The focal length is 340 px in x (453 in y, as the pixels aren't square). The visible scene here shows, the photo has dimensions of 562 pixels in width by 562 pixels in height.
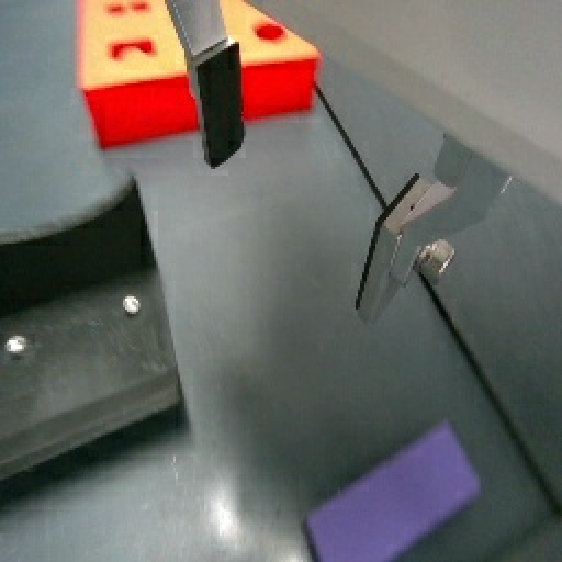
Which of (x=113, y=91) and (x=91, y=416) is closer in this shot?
(x=91, y=416)

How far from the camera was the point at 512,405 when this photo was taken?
0.750 ft

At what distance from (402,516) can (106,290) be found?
8.98 inches

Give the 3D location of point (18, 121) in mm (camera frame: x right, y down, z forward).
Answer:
(-264, -123, 349)

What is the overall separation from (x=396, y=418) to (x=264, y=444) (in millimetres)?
91

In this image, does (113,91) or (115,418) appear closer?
(115,418)

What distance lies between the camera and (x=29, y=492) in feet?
0.654

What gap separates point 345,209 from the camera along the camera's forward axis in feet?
1.051

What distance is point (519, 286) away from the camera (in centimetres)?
23.9

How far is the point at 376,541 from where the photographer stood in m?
0.181

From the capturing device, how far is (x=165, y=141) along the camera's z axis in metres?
0.349

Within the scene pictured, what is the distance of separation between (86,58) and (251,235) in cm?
20.3

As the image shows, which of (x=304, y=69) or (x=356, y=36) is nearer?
(x=356, y=36)

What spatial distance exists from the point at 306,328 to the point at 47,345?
183 mm

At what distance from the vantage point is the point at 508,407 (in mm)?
230

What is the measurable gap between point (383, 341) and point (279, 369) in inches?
3.19

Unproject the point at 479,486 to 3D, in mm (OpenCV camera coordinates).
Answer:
(131, 98, 216)

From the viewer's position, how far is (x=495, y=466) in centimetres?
22.2

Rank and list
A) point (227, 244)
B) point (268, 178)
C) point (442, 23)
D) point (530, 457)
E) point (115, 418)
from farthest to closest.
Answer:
point (268, 178) → point (227, 244) → point (530, 457) → point (115, 418) → point (442, 23)

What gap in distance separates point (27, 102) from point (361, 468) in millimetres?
424

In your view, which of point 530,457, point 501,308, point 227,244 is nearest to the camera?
point 530,457

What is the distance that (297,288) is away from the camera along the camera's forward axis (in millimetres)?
277

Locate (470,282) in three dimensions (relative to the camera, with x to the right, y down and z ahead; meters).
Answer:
(0.148, 0.001, 0.257)
